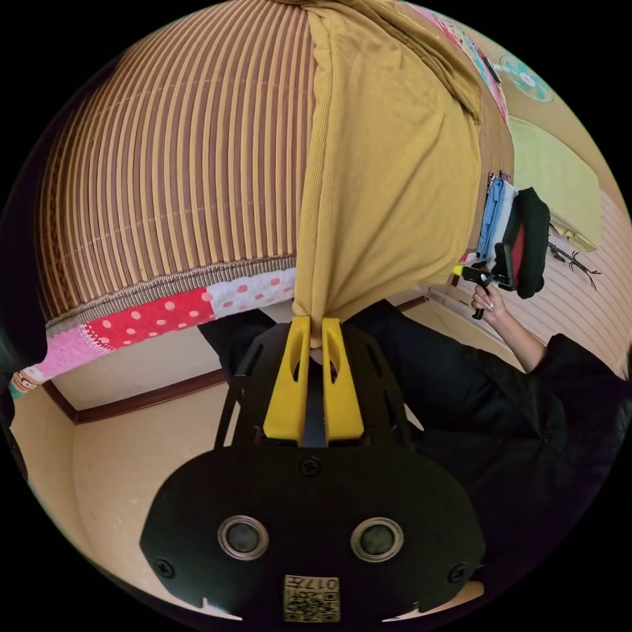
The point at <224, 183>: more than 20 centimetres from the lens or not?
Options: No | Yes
No
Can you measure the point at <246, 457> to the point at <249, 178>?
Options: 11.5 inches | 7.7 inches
7.7 inches
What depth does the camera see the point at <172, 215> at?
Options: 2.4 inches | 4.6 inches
4.6 inches
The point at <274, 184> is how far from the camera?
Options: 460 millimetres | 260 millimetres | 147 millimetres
147 millimetres
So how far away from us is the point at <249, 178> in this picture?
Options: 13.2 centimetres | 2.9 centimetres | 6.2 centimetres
13.2 centimetres
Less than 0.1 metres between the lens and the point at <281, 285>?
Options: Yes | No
No
